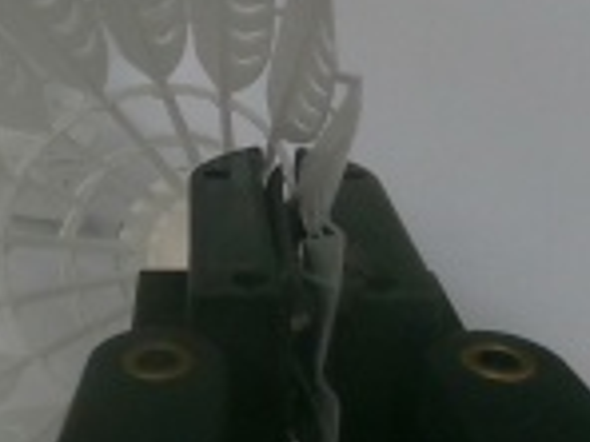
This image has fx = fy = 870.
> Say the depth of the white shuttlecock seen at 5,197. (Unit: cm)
16.5 cm
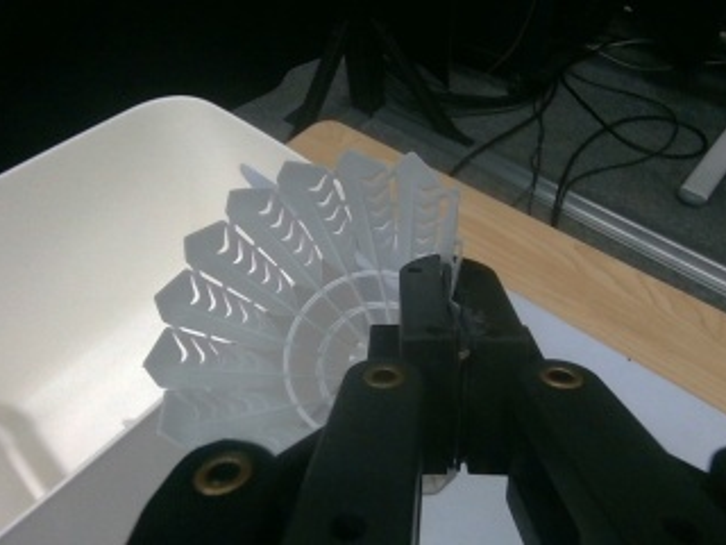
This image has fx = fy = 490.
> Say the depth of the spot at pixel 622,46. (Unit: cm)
167.4 cm
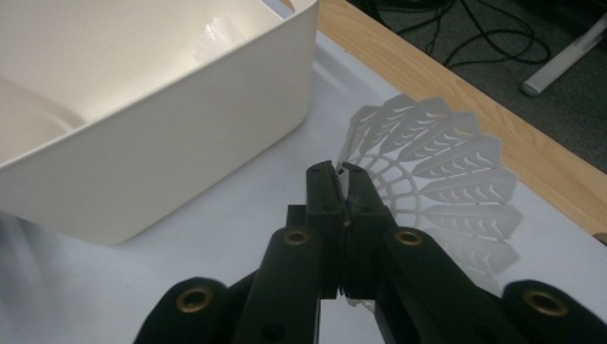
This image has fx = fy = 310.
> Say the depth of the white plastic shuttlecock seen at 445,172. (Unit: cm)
16.1 cm
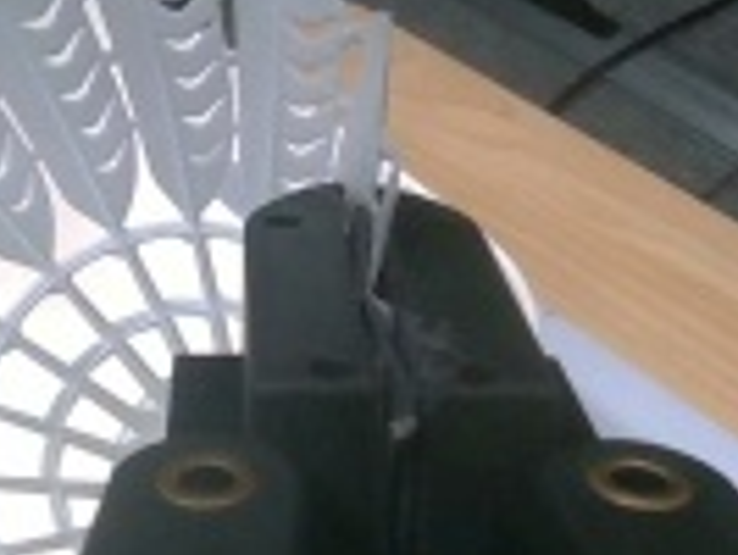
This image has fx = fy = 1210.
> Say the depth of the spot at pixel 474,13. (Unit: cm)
150.1 cm
